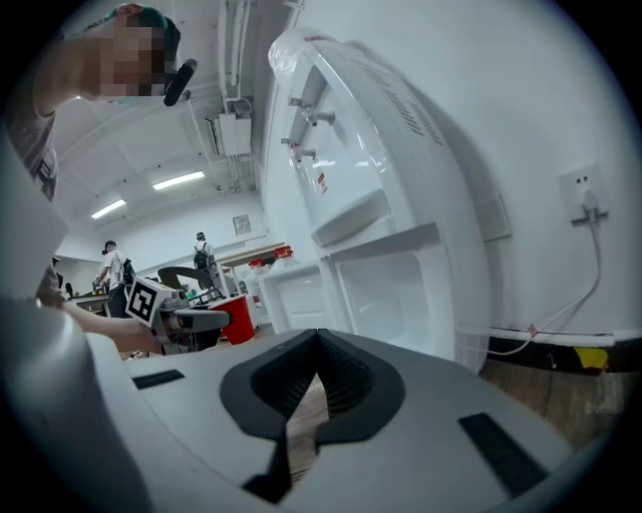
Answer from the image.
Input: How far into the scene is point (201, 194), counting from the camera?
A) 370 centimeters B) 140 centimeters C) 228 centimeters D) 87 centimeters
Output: A)
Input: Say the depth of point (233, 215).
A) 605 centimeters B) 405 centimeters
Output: B)
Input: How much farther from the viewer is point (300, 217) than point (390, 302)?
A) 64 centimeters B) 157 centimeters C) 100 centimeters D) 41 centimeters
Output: C)
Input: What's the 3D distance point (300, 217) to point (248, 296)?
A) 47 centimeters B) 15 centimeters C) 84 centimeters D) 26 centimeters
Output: C)
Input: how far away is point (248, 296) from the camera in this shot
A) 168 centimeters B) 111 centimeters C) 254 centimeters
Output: B)
